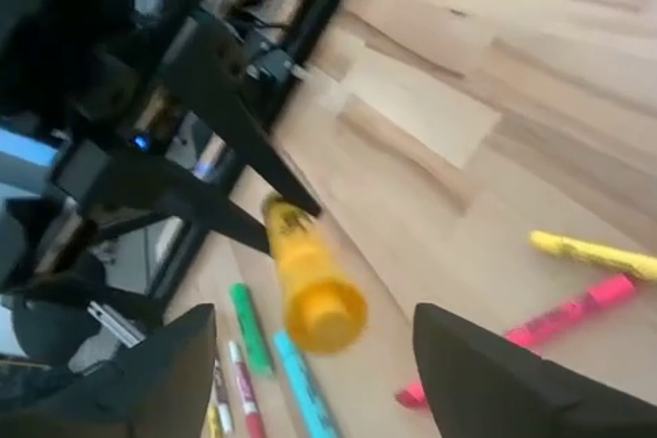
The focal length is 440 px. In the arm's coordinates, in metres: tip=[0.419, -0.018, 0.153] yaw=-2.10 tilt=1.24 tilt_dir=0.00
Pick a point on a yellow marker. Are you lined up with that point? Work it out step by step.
Yellow marker: pixel (324, 301)
Where the gripper would land if lowered vertically: (619, 413)
Error right in the picture ≈ 0.015 m (measured parallel to the ground, though from here the point appears left of the landing spot)
Error up in the picture ≈ -0.003 m
Picture right, in the arm's axes = (cos(yaw), sin(yaw)) = (cos(-2.10), sin(-2.10)) = (-0.505, -0.863)
Picture up, in the arm's axes = (-sin(yaw), cos(yaw)) = (0.863, -0.505)
Move = error right × picture right + error up × picture up = 0.015 × (-0.505, -0.863) + (-0.003) × (0.863, -0.505) = (-0.010, -0.011) m
Goal = tip + move = (0.419, -0.018) + (-0.010, -0.011) = (0.409, -0.029) m
Length of the move = √((-0.010)² + (-0.011)²) = 0.015 m
Lined up (within 0.02 m)? 0.015 < 0.02, so yes
